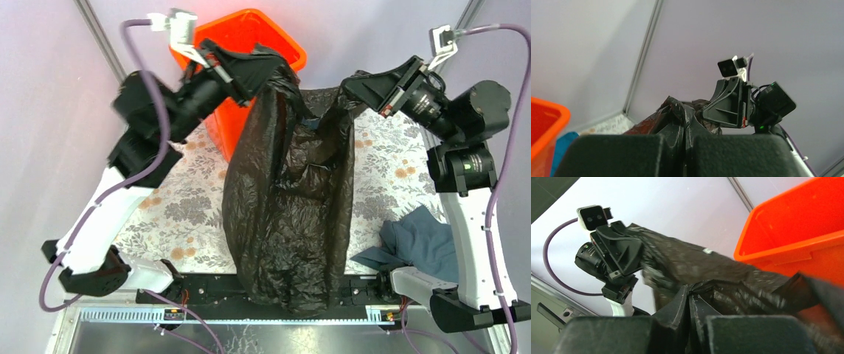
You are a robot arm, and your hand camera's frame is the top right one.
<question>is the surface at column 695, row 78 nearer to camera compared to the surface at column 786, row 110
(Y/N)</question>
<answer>N</answer>
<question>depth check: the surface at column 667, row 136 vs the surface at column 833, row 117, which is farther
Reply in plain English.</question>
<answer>Comparing the surface at column 667, row 136 with the surface at column 833, row 117, the object at greater depth is the surface at column 833, row 117.</answer>
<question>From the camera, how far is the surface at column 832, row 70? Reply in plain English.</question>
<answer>The estimated depth of the surface at column 832, row 70 from the camera is 57.5 centimetres.</answer>
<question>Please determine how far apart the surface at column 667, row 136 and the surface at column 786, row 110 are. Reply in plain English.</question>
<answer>Measured point to point, the surface at column 667, row 136 and the surface at column 786, row 110 are 34.7 centimetres apart.</answer>
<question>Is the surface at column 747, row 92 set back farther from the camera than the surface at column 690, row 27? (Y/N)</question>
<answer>N</answer>
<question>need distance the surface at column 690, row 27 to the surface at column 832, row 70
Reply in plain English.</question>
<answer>From the surface at column 690, row 27 to the surface at column 832, row 70 it is 60.4 centimetres.</answer>
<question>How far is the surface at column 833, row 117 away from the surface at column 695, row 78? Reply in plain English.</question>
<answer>The distance separating the surface at column 833, row 117 and the surface at column 695, row 78 is roughly 58.7 centimetres.</answer>
